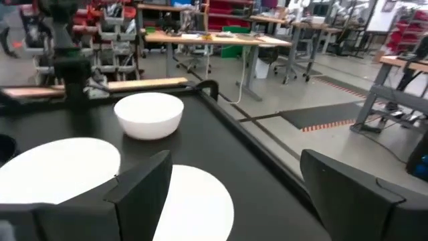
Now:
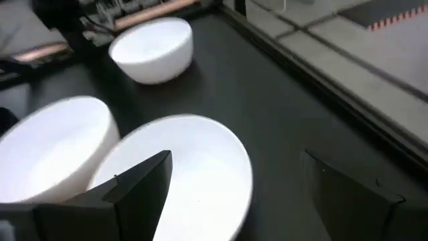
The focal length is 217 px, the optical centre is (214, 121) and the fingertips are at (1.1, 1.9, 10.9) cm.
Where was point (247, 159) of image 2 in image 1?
[227, 194]
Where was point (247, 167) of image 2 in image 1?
[229, 200]
